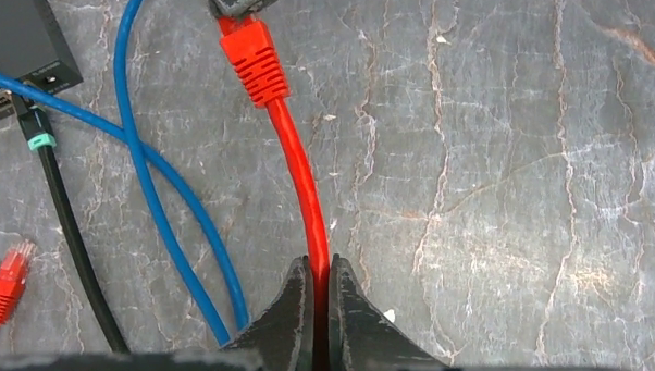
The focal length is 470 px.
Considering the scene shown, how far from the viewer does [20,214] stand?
0.25 m

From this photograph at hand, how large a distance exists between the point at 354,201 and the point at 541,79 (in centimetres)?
12.7

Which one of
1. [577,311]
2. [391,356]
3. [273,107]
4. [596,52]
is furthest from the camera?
[596,52]

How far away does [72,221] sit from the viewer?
0.785 ft

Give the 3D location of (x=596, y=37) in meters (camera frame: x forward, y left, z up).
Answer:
(0.272, -0.154, 0.085)

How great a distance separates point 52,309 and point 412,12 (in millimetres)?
254

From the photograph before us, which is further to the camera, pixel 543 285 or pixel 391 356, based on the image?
pixel 543 285

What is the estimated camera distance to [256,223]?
0.25 metres

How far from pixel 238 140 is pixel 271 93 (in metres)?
0.13

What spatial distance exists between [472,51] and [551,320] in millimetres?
152

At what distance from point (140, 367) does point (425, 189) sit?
22.8 centimetres

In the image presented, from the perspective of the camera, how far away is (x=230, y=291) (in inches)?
9.25

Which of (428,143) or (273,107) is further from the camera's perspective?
(428,143)

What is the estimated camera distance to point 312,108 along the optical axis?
10.39 inches

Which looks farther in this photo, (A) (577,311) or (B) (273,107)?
(A) (577,311)

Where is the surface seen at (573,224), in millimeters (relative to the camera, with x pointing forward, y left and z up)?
(245, -130, -21)

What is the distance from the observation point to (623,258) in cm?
24.0

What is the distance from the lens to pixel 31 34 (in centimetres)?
25.1

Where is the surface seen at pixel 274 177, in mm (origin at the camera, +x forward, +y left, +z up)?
(254, 28, 4)

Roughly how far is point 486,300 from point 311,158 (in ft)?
0.39

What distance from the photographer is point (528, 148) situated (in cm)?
25.6

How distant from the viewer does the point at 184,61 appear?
0.894ft

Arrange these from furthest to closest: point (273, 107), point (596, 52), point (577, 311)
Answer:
point (596, 52)
point (577, 311)
point (273, 107)
